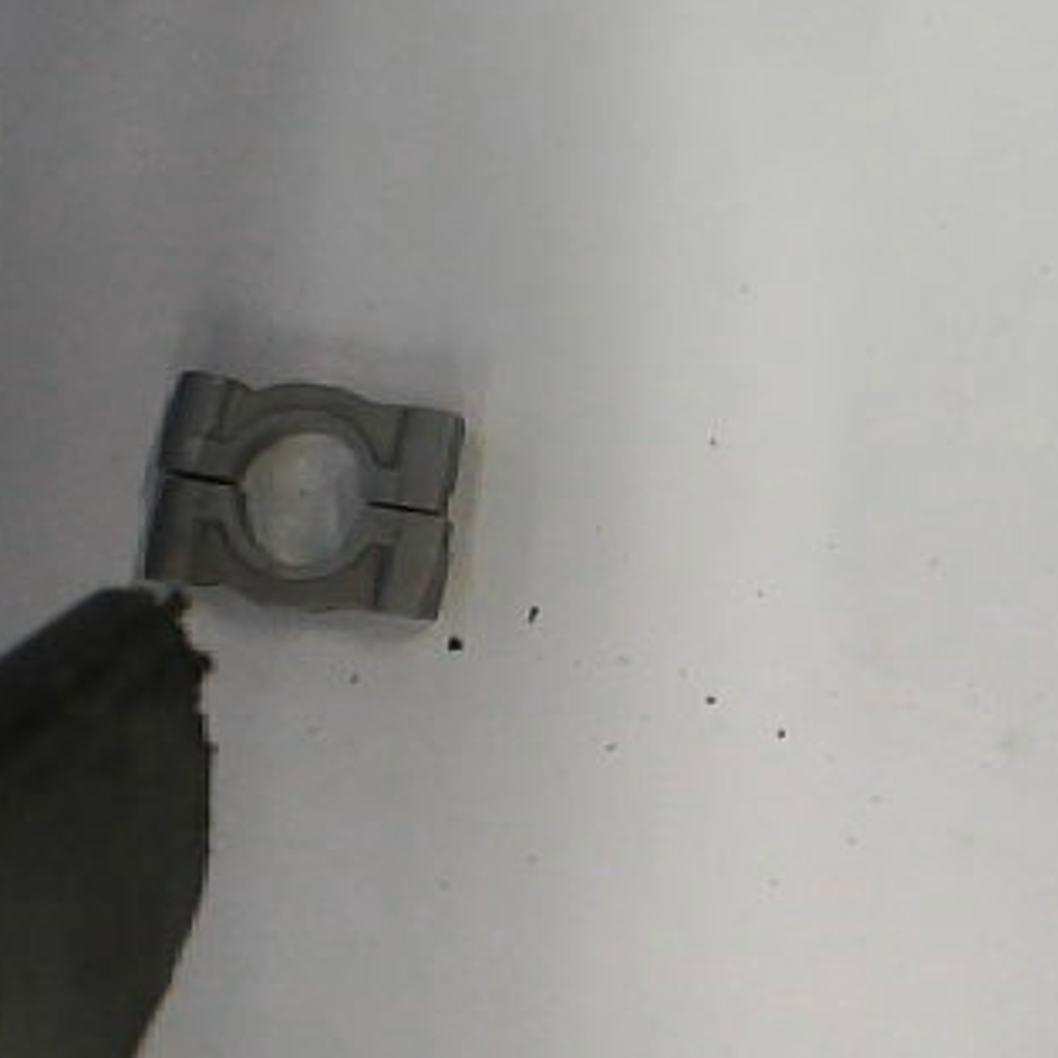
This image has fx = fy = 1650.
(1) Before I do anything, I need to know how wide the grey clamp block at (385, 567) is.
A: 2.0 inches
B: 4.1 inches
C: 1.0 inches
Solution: A
